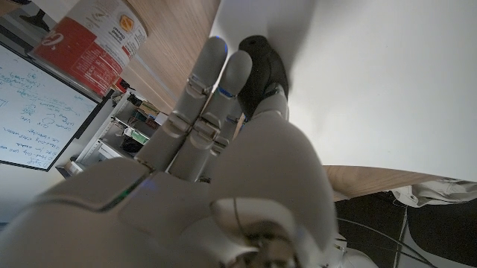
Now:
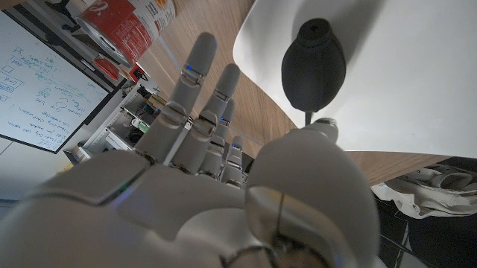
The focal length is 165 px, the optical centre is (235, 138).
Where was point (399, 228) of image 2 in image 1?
[397, 214]
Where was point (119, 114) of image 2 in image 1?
[111, 124]
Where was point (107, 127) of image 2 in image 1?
[99, 139]
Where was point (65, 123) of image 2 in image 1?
[54, 139]
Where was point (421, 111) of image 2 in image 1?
[419, 138]
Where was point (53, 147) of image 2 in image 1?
[44, 164]
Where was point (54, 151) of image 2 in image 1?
[46, 169]
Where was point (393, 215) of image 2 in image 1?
[392, 202]
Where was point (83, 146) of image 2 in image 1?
[75, 160]
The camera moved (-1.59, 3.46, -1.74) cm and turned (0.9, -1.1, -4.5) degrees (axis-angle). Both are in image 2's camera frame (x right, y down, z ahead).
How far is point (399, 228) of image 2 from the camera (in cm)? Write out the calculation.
Match in image 1: (397, 214)
Lens distortion: small, but non-square pixels can throw off triangulation
Estimated depth ≈ 143.6 cm
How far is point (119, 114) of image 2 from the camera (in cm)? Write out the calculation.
Match in image 1: (111, 124)
Lens distortion: small
With the camera's turn undone = (111, 124) rotated by (-0.9, 1.1, 4.5) degrees = (117, 117)
Disparity in y = 117 − 114 = 3 px, too small to triangulate
Estimated depth ≈ 200.1 cm
